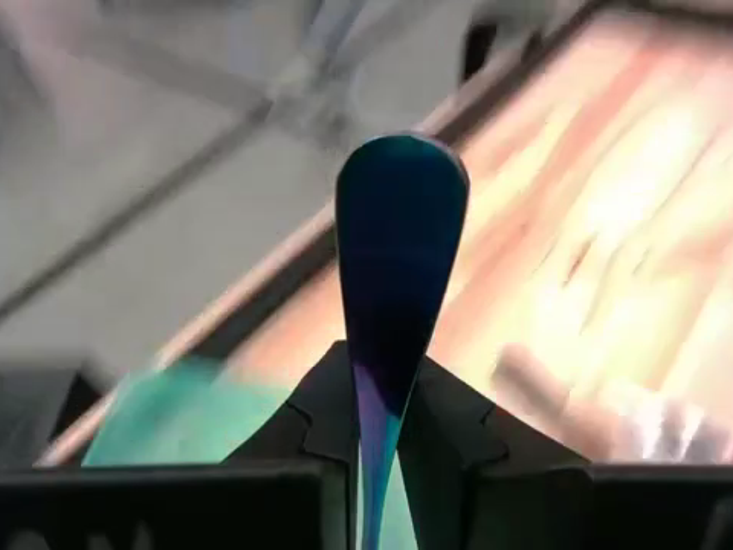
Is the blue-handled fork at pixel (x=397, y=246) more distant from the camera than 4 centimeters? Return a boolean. true
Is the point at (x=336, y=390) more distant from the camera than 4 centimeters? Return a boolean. true
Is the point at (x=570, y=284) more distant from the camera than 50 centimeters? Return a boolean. false
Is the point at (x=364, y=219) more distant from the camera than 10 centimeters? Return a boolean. false
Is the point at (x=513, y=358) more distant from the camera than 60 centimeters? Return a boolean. false
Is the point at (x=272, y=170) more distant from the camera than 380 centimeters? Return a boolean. false
